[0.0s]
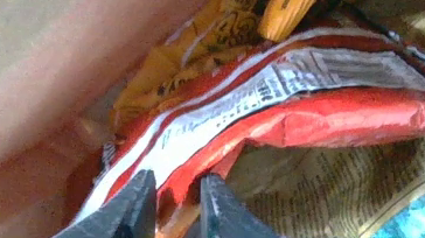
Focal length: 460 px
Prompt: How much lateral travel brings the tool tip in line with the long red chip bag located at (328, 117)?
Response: 4.5 cm to the right

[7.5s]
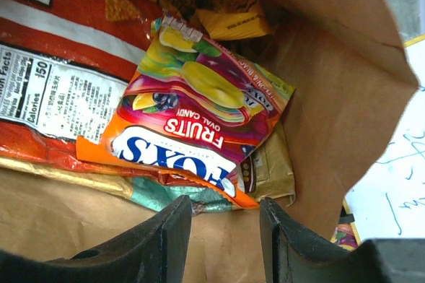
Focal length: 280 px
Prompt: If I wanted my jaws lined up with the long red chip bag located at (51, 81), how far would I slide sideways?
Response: 12.2 cm to the left

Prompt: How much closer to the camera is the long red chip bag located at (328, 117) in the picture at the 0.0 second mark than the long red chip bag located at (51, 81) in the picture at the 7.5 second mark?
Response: 4.5 cm

